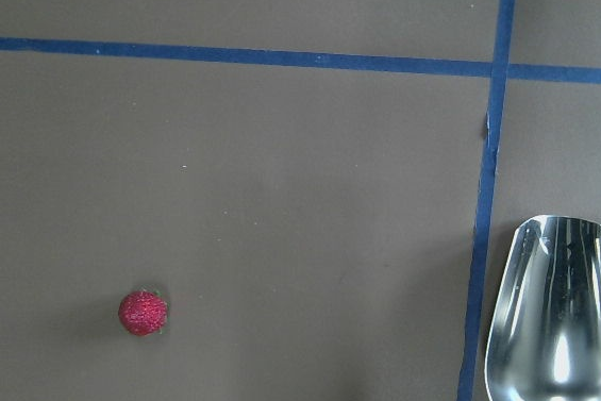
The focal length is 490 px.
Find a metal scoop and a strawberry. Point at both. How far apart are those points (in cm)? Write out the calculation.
Metal scoop: at (568, 362), depth ≈ 30.4 cm
Strawberry: at (143, 311), depth ≈ 33.6 cm
Offset in the image plane ≈ 27.7 cm
Depth offset = 33.6 - 30.4 = 3.2 cm
Total distance = √(offset in the image plane² + depth offset²) = √(27.7² + 3.2²) = 27.9 cm
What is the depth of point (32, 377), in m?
0.373
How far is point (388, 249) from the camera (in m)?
0.340
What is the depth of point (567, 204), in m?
0.325
